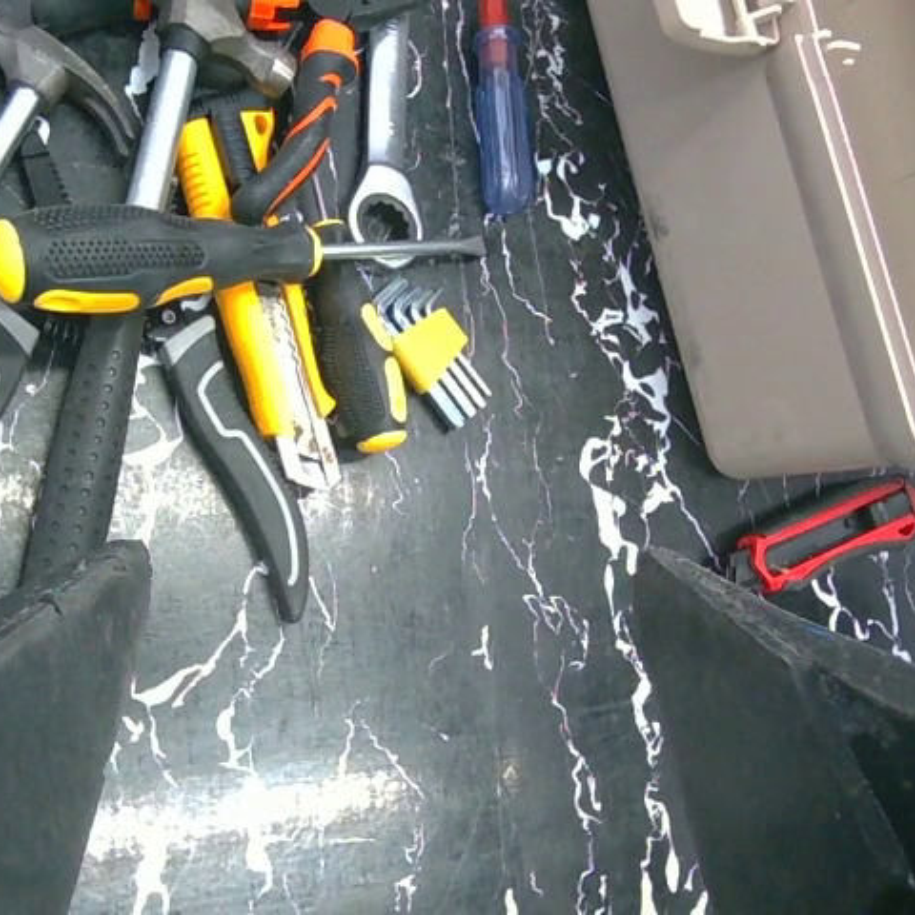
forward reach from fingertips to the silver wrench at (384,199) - 19.8cm.
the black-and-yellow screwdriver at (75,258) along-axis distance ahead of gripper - 9.4cm.
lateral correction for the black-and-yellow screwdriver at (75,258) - Left.
